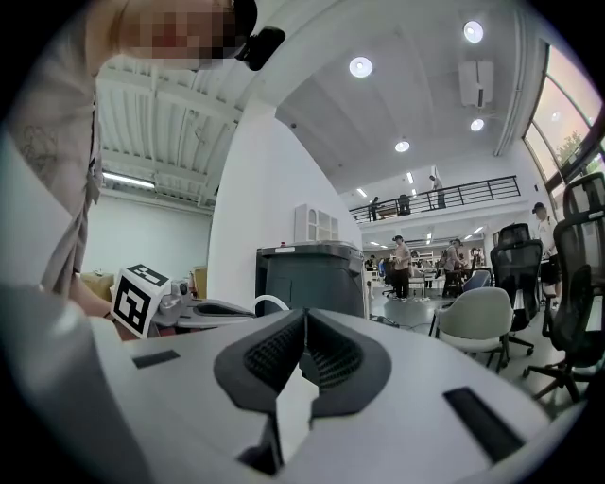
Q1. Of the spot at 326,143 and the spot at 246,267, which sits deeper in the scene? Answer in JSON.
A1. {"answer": "spot at 326,143"}

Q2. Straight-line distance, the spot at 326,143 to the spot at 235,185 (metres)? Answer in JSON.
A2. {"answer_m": 4.88}

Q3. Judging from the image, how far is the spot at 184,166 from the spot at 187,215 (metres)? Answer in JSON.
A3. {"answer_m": 1.62}

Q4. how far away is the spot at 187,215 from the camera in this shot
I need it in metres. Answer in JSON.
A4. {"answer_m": 3.14}

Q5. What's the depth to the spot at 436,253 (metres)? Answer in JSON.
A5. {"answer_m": 4.33}

